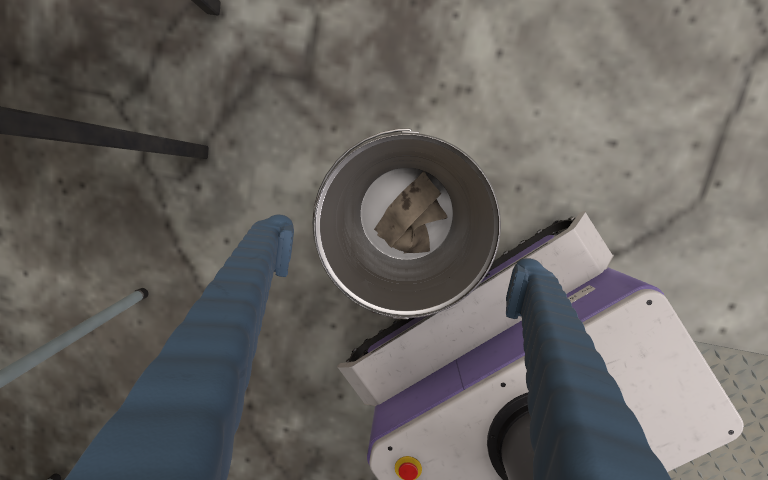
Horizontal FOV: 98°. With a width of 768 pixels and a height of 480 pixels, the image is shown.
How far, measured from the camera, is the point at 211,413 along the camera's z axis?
7.3cm

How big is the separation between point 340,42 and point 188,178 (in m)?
0.457

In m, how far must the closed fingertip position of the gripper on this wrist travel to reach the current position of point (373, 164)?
0.334

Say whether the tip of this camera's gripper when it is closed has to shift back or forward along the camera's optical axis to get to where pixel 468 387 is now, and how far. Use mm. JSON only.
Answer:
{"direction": "forward", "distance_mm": 269}

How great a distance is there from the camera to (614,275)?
0.589 m

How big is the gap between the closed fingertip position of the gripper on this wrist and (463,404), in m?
0.383

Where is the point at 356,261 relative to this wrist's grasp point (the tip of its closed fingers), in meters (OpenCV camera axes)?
(-0.065, 0.020, 0.325)

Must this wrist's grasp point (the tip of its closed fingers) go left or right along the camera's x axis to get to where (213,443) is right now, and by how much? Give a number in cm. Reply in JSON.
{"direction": "left", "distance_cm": 4.8}

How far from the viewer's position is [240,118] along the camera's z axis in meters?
0.749

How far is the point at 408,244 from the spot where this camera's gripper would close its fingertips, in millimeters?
420

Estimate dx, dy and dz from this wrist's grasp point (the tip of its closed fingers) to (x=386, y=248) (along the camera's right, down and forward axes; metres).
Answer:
(-0.009, 0.000, 0.467)

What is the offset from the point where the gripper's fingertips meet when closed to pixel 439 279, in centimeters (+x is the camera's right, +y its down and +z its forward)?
(8.6, 5.1, 30.6)

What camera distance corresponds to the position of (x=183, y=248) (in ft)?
2.654

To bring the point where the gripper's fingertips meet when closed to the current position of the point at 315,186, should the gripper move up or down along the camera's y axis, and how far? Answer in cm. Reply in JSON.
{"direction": "up", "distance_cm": 14.0}

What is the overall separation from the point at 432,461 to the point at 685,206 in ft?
2.379

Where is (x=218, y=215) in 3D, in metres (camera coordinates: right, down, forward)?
(-0.386, -0.057, 0.789)

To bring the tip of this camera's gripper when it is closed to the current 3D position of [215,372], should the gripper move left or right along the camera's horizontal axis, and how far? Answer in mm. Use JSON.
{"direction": "left", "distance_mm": 56}

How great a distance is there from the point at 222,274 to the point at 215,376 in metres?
0.078

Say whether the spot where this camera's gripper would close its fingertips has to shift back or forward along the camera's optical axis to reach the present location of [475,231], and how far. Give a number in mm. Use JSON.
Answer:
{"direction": "forward", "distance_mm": 281}

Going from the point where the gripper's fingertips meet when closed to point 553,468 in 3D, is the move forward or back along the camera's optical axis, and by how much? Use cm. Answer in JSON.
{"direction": "back", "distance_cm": 21.6}
